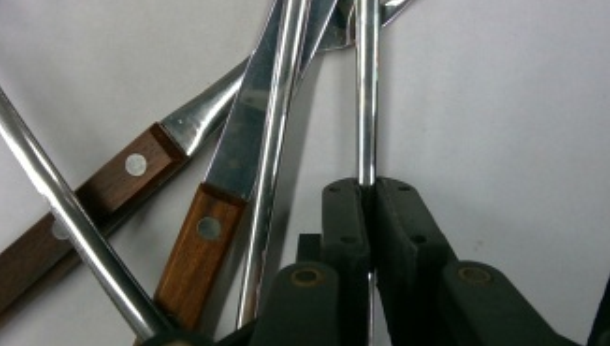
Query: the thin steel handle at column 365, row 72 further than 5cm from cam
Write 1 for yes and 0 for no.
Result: 1
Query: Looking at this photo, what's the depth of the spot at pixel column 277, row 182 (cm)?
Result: Close to 11.2cm.
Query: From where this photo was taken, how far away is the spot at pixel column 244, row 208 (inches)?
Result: 4.2in or so.
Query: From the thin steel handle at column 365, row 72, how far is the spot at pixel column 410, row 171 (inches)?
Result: 1.1in
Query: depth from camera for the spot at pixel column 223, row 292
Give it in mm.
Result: Its depth is about 113mm.
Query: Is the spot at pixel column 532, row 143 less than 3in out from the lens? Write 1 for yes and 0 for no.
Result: 0
